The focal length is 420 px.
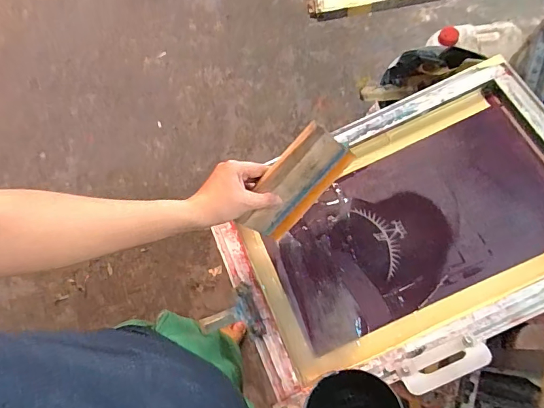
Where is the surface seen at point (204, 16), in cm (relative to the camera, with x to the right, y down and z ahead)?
(-27.2, -76.0, 170.7)

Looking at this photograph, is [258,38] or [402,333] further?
[258,38]

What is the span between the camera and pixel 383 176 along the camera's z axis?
0.717 meters

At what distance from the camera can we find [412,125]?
2.380 feet

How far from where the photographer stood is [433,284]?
2.104 ft

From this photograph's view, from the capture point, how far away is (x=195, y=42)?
5.479ft

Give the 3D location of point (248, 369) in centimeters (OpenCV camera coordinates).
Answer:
(-7.2, 49.7, 126.2)

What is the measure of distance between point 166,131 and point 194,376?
4.535ft

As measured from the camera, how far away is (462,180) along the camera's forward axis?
0.689 metres

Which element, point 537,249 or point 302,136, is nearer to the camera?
point 302,136

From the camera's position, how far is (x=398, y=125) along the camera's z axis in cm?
72.1

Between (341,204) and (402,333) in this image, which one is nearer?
(402,333)

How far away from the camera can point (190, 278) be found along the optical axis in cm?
142.6

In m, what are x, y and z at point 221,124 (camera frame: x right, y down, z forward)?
(-0.178, -0.283, 1.501)

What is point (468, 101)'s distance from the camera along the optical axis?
2.359ft

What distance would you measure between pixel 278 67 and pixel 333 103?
327 millimetres

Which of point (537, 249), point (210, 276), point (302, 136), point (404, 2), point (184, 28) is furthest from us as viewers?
point (184, 28)

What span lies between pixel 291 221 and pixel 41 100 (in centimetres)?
143.2

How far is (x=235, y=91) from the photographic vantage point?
63.01 inches

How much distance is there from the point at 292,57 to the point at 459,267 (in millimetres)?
1223

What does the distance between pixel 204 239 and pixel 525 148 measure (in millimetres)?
990

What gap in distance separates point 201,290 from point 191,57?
0.908 m

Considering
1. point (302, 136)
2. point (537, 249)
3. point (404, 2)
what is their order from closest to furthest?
point (302, 136) → point (537, 249) → point (404, 2)
